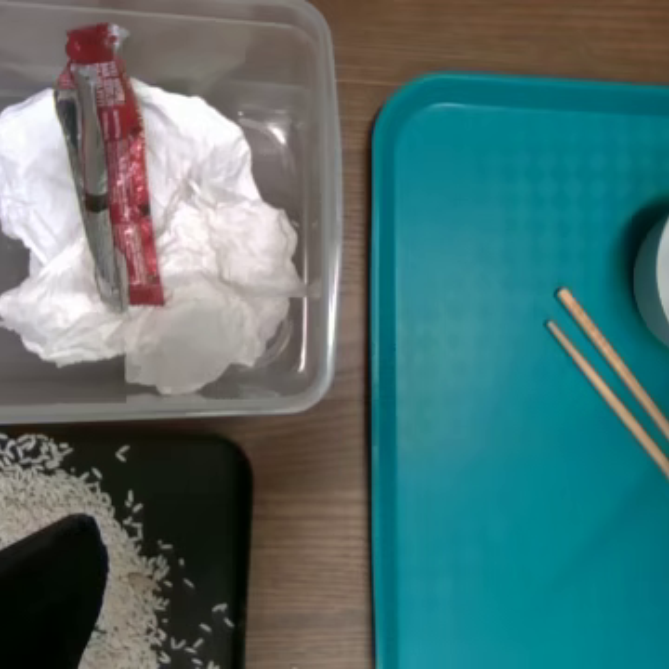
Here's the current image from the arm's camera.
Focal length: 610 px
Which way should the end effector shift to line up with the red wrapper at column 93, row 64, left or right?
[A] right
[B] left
B
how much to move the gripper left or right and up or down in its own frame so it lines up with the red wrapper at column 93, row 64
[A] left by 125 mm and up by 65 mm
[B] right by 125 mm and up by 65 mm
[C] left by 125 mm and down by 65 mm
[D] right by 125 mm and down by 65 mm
A
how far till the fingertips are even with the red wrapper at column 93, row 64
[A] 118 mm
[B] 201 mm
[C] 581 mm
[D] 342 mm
B
